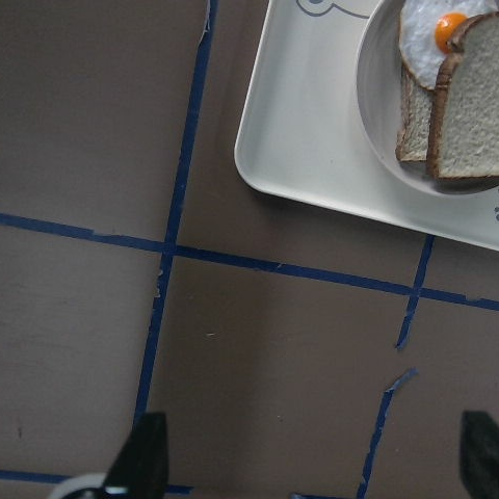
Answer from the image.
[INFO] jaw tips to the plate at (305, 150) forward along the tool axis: 0.279 m
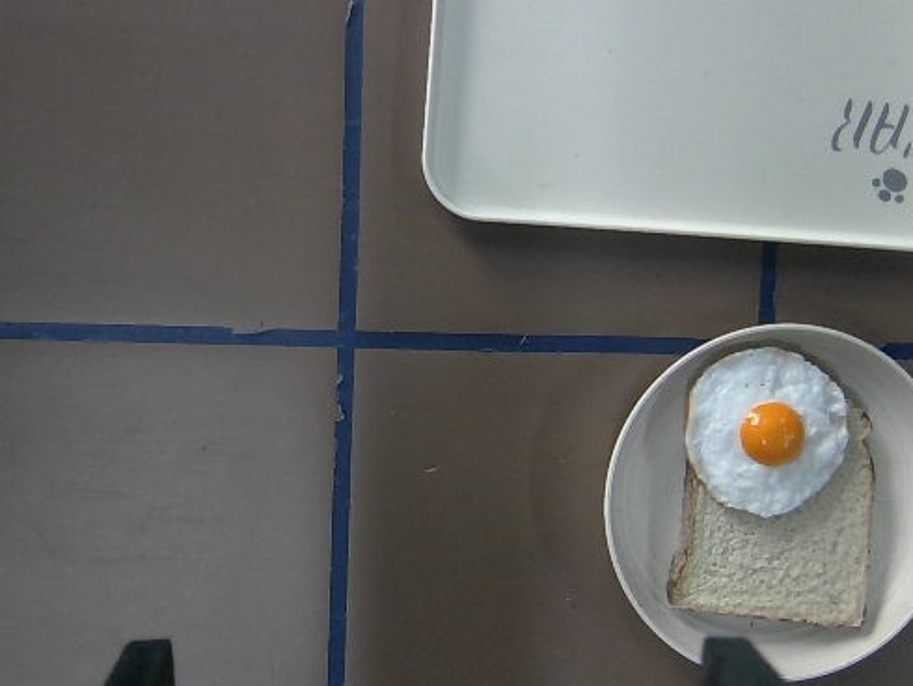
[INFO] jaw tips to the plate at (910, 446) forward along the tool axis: 0.319 m
